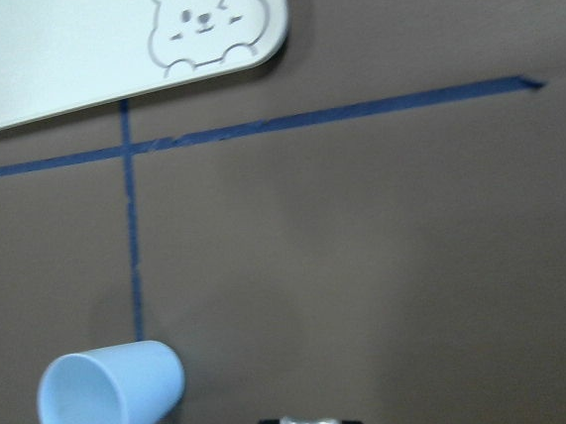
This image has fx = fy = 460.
Quick one: depth of the spot at pixel (x=53, y=389)?
The distance from the camera to the spot at pixel (x=53, y=389) is 33.2 centimetres.
how far the spot at pixel (x=463, y=143) from the spot at pixel (x=486, y=230)
Measured point to point, the spot at pixel (x=463, y=143) and the spot at pixel (x=486, y=230) are 5.8 centimetres apart.
Which one is farther, camera-wise: the spot at pixel (x=207, y=276) or the spot at pixel (x=486, y=230)?
Of the spot at pixel (x=207, y=276) and the spot at pixel (x=486, y=230), the one sitting further away is the spot at pixel (x=207, y=276).
the depth at the spot at pixel (x=27, y=294)?
The distance between the camera and the spot at pixel (x=27, y=294) comes out to 44.3 centimetres.
What depth does the camera see the spot at pixel (x=321, y=20) at?
The camera sees the spot at pixel (x=321, y=20) at a depth of 33.6 centimetres.
